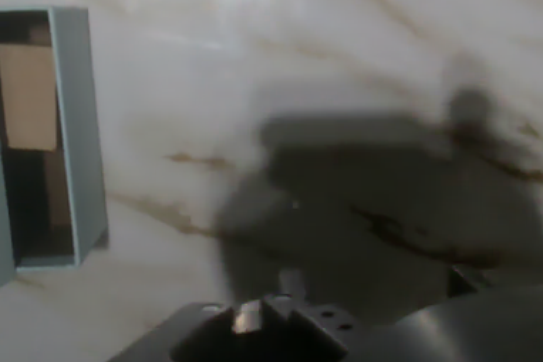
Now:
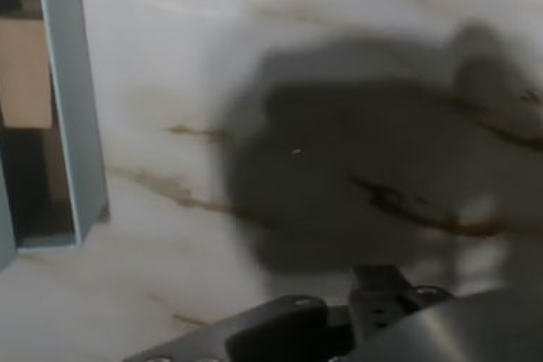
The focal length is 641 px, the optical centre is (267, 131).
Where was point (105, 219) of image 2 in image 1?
[104, 244]
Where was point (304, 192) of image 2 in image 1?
[303, 222]
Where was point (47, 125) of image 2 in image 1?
[51, 147]
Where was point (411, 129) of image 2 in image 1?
[408, 161]
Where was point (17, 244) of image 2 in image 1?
[16, 263]
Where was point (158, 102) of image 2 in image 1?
[160, 131]
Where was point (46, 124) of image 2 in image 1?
[50, 146]
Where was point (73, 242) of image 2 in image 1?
[71, 262]
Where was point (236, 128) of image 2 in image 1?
[236, 156]
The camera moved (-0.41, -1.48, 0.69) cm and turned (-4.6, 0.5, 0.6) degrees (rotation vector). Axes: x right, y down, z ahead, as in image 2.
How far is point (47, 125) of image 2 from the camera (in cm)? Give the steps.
Same point in image 1: (51, 147)
Lens distortion: small
Without the rotation = (51, 147) rotated by (4.6, -0.5, -0.6) degrees = (44, 98)
Parallax in y = 98 - 125 = -27 px
Pixels from centre = 98 - 131 = -33 px
Depth = (focal length * move down - pixels from centre * move ahead) / parallax = (641 * (-1.48) - (-33) * 0.69) / (-27) = (-948.68 - (-22.77)) / (-27) = -925.91 / (-27) = 34.3 cm
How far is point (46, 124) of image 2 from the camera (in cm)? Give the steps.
Same point in image 1: (50, 146)
Lens distortion: small
Without the rotation = (50, 146) rotated by (4.6, -0.5, -0.6) degrees = (43, 97)
Parallax in y = 97 - 124 = -27 px
Pixels from centre = 97 - 131 = -34 px
Depth = (focal length * move down - pixels from centre * move ahead) / parallax = (641 * (-1.48) - (-34) * 0.69) / (-27) = (-948.68 - (-23.46)) / (-27) = -925.22 / (-27) = 34.3 cm
